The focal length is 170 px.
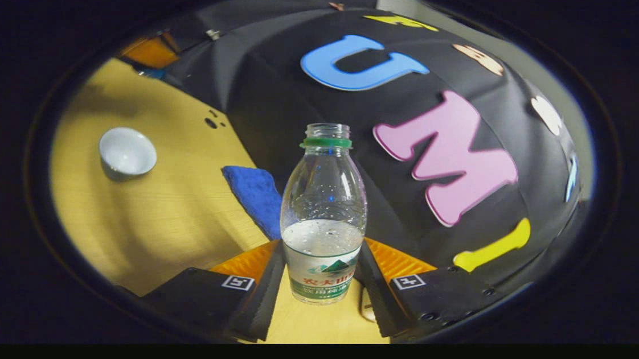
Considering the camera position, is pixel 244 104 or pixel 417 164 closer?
pixel 417 164

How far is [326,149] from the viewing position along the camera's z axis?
11.1cm

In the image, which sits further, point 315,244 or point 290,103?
point 290,103

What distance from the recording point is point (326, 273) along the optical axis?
4.19 inches

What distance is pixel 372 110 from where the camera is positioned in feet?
1.327

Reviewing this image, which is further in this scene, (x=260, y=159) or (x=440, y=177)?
(x=260, y=159)

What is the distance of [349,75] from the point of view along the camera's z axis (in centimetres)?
40.1

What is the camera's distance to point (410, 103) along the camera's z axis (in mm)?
366

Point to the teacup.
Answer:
[127,153]

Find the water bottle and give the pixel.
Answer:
[324, 216]

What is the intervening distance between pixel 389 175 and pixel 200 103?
0.714 meters

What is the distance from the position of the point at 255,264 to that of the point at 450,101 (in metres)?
0.565

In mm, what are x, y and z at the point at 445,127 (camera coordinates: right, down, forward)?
(339, -164, 342)

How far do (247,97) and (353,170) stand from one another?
0.590m

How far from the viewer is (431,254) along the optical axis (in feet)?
1.270

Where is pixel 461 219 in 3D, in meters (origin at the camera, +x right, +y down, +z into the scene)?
(0.417, 0.130, 0.350)

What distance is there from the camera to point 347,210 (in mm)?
107

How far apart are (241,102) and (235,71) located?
0.152 metres

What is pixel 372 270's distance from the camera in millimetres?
91
